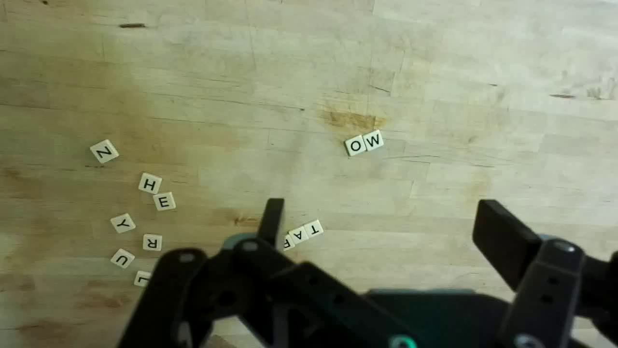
**Which is closer to where the photo was taken from, pixel (327,34) or the loose tiles @ (152,242)?
a) pixel (327,34) b) the loose tiles @ (152,242)**
a)

**Give the 3D distance separating the loose tiles @ (152,242) and pixel (45,157).
a) 264 mm b) 131 mm c) 65 mm**
b)

**Depth estimate for pixel (74,29), please.
a) 1231 mm b) 302 mm c) 771 mm d) 482 mm**
b)

**is pixel (475,273) further away than 600 mm from cam
a) Yes b) No**
b)

**Estimate depth: pixel (111,277).
a) 764 mm b) 402 mm c) 1454 mm d) 2766 mm**
b)

